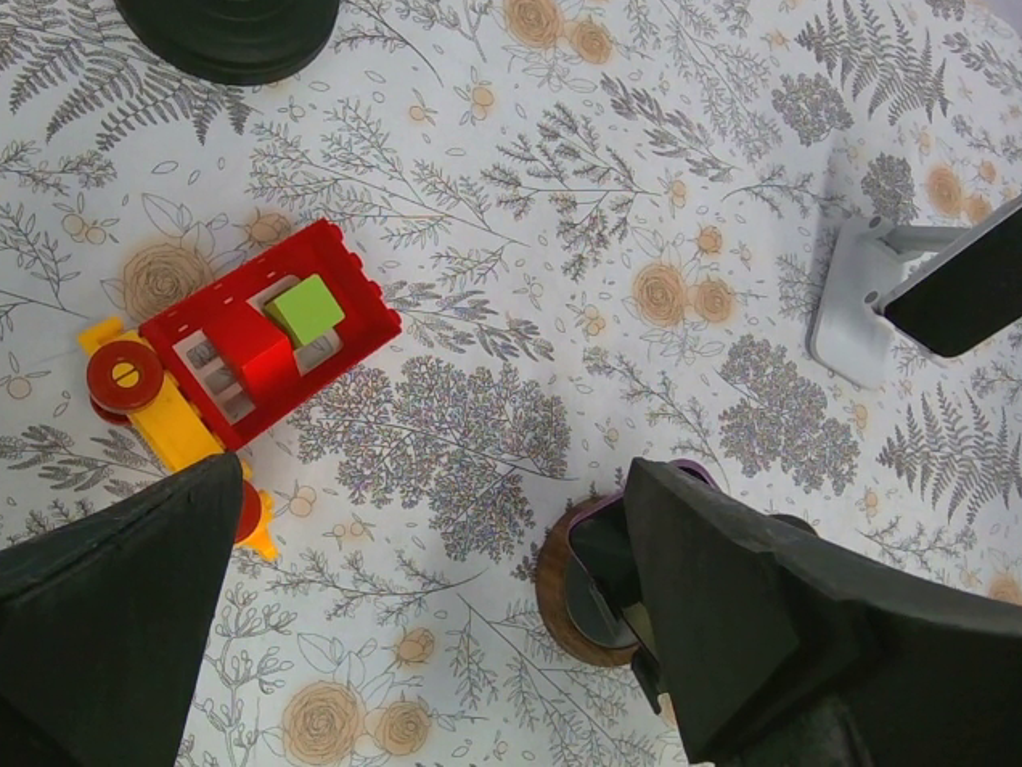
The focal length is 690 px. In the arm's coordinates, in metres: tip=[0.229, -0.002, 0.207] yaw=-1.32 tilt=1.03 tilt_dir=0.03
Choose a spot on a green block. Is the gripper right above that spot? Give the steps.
Green block: at (304, 309)
Going straight down, the gripper lands at: (292, 472)
Error right in the picture ≈ -0.002 m
Error up in the picture ≈ 0.074 m
Picture right, in the arm's axes = (cos(yaw), sin(yaw)) = (cos(-1.32), sin(-1.32)) = (0.248, -0.969)
Picture up, in the arm's axes = (-sin(yaw), cos(yaw)) = (0.969, 0.248)
Move = error right · picture right + error up · picture up = -0.002 · (0.248, -0.969) + 0.074 · (0.969, 0.248) = (0.071, 0.020) m
New position = tip + move = (0.229, -0.002) + (0.071, 0.020) = (0.300, 0.018) m
Distance to move = √(0.071² + 0.020²) = 0.074 m
Lined up (within 0.02 m)? 0.074 ≥ 0.02, so no
